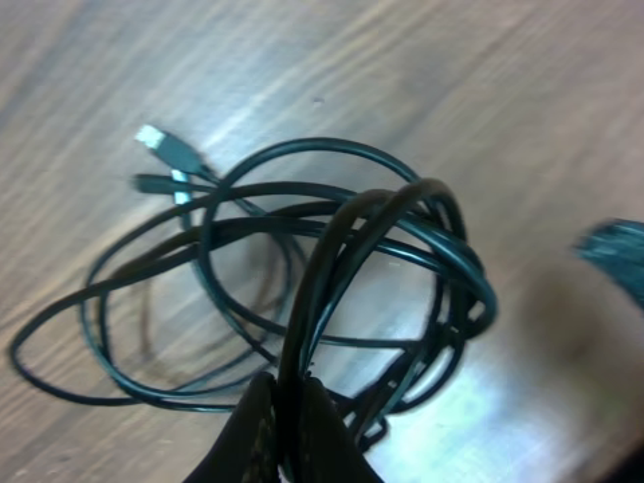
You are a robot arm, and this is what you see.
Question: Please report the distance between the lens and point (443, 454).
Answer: about 31.6 centimeters

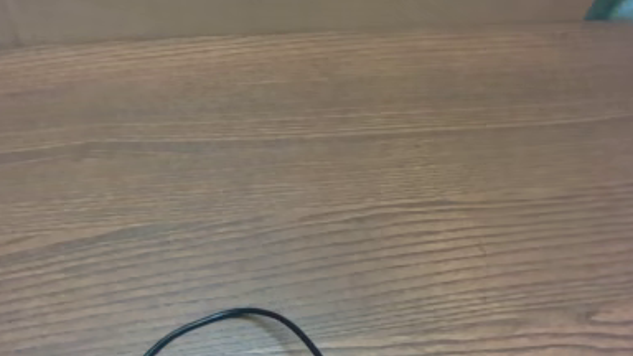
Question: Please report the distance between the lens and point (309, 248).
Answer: about 44.3 centimeters

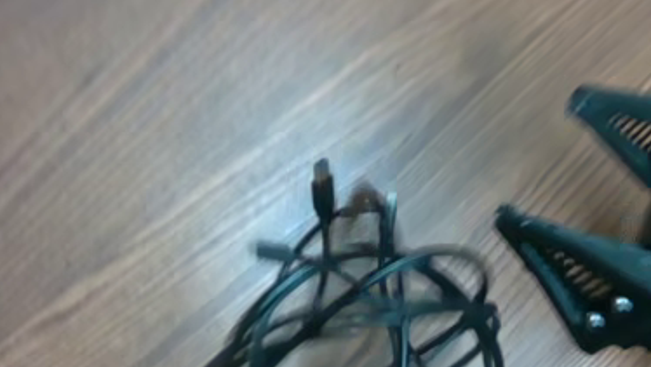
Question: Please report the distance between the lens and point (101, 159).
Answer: about 44.9 centimeters

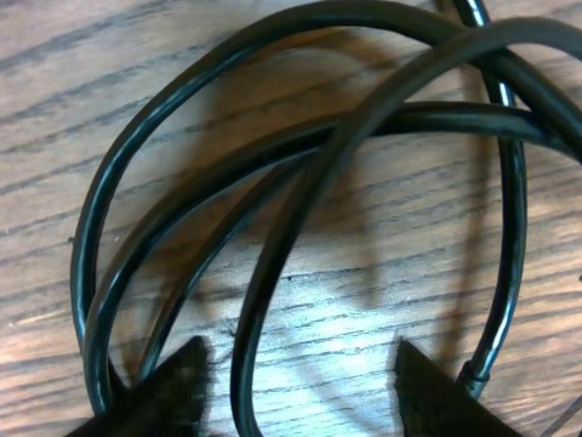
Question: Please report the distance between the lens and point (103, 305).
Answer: about 8.7 centimeters

